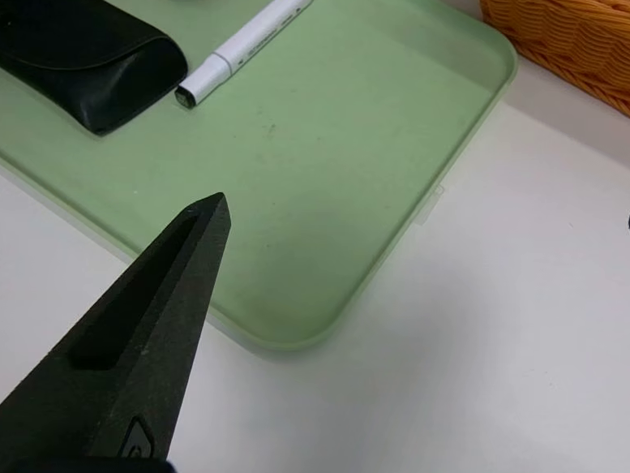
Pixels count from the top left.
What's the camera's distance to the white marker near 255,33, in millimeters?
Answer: The white marker near 255,33 sits about 349 millimeters away.
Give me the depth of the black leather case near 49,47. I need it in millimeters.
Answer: That's 324 millimeters.
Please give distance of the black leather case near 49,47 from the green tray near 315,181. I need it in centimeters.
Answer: roughly 17.1 centimeters
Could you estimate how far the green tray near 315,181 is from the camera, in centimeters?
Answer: Close to 31.8 centimeters.
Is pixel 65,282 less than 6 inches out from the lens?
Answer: No
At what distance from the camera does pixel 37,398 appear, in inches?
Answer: The camera is 2.9 inches from pixel 37,398.
